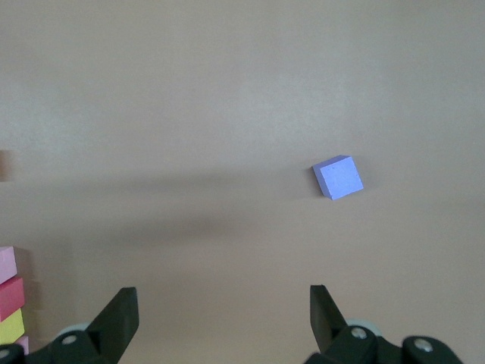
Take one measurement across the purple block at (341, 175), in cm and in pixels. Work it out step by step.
Physical size ≈ 6.9 cm
Edge pixels: (319, 184), (356, 169)
Size in the image = sqrt((356 - 319)^2 + (184 - 169)^2) = 40 px
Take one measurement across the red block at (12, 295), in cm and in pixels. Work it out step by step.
Physical size ≈ 6.7 cm
Edge pixels: (12, 278), (12, 313)
Size in the image = 313 - 278 = 35 px
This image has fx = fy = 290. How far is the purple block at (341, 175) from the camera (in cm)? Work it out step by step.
Distance from the camera = focal length * physical size / size in the image = 290 * 6.9 / 40 = 50.0 cm
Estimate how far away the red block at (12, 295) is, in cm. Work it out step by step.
Distance from the camera = focal length * physical size / size in the image = 290 * 6.7 / 35 = 55.5 cm
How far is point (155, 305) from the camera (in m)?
0.603
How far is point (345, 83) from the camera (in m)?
0.540
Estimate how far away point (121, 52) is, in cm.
53.3
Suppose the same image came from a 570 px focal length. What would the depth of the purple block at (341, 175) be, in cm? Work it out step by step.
Distance from the camera = focal length * physical size / size in the image = 570 * 6.9 / 40 = 98.3 cm
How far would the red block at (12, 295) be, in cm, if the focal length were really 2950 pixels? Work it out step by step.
Distance from the camera = focal length * physical size / size in the image = 2950 * 6.7 / 35 = 564.7 cm
